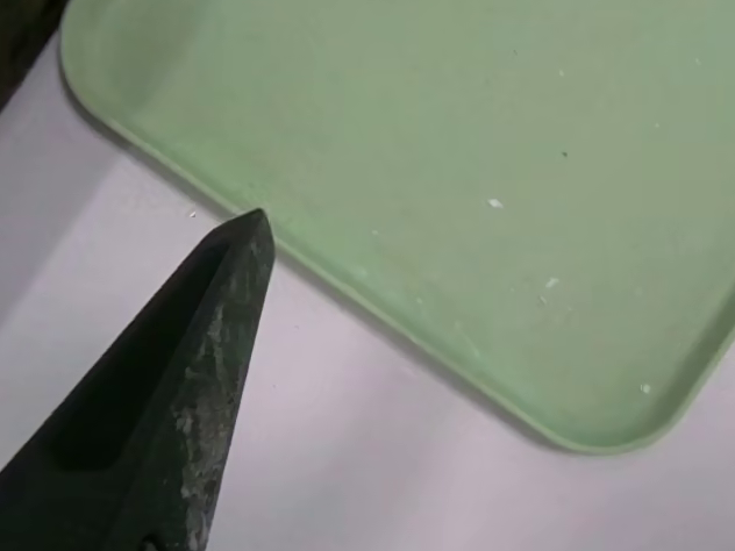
Prompt: Compute the depth of the spot at pixel 585,279 in camera coordinates. I need it in millimeters.
Response: 268

Prompt: Compute the depth of the spot at pixel 578,544 in camera coordinates. I need it in millimeters.
Response: 267

Prompt: Compute the depth of the spot at pixel 83,541 in camera coordinates. I need it in millimeters.
Response: 70

